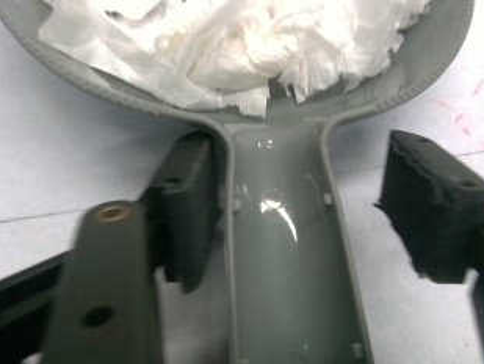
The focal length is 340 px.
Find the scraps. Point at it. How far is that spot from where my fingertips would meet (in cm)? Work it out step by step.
Where the fingertips would meet: pixel (295, 173), depth ≈ 10.8 cm
Scraps: pixel (231, 47), depth ≈ 11.0 cm
Ahead = object depth − fingertip depth = 11.0 − 10.8 = 0.2 cm
Right of the fingertips ≈ -2.1 cm
Down from the fingertips ≈ -4.1 cm
Total distance = √(ahead² + right² + down²) = √(0.2² + (-2.1)² + (-4.1)²) = 4.6 cm
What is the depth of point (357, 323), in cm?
7.7
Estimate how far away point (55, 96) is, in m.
0.120
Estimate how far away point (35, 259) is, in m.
0.101
